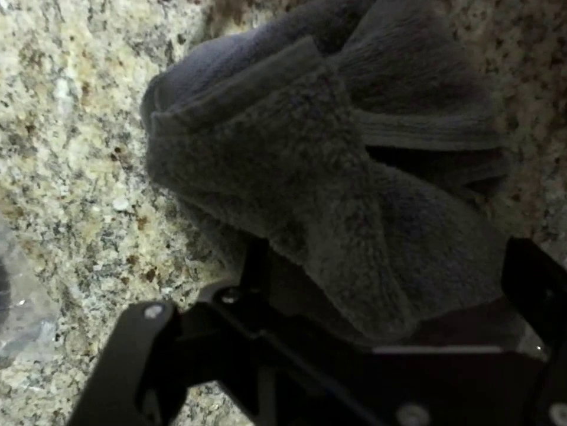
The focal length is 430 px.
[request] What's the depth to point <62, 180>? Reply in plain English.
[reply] Point <62, 180> is at a depth of 28.3 cm.
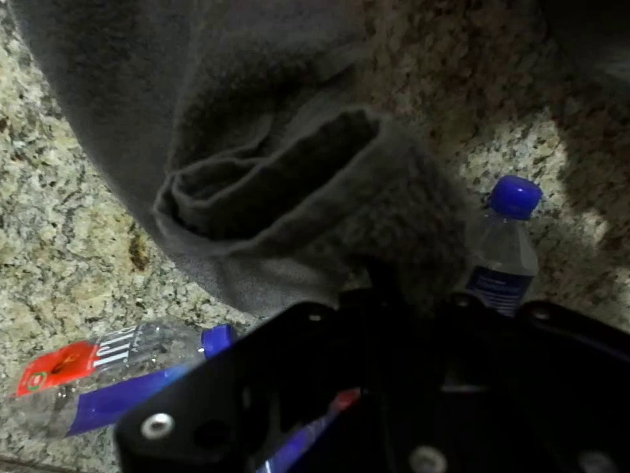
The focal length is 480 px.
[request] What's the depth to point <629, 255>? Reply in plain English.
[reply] Point <629, 255> is at a depth of 43.6 cm.
